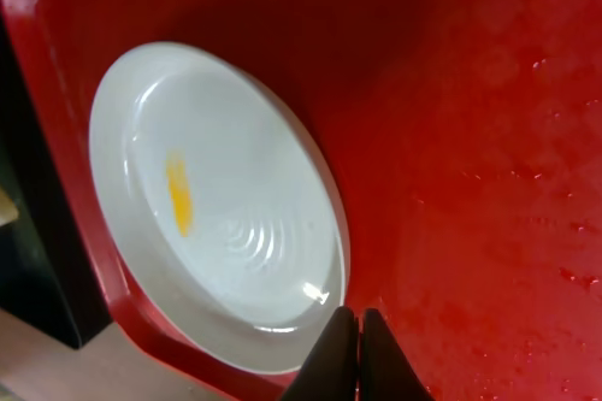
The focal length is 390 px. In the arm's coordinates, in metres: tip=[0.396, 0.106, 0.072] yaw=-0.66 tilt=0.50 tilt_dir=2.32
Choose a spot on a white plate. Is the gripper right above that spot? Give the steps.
White plate: pixel (218, 195)
Spot straight below the gripper: (448, 211)
Gap right in the image ≈ -0.134 m
Gap up in the image ≈ -0.019 m, ignoring height (the point only appears above the landing spot because of the viewpoint)
Image right, in the arm's axes = (cos(yaw), sin(yaw)) = (cos(-0.66), sin(-0.66)) = (0.790, -0.613)
Image up, in the arm's axes = (-sin(yaw), cos(yaw)) = (0.613, 0.790)
Move = gap right × image right + gap up × image up = -0.134 × (0.790, -0.613) + (-0.019) × (0.613, 0.790) = (-0.118, 0.067) m
Goal = tip + move = (0.396, 0.106) + (-0.118, 0.067) = (0.278, 0.173) m
Distance to move = √((-0.118)² + 0.067²) = 0.136 m
Lined up (within 0.02 m)? 0.136 ≥ 0.02, so no
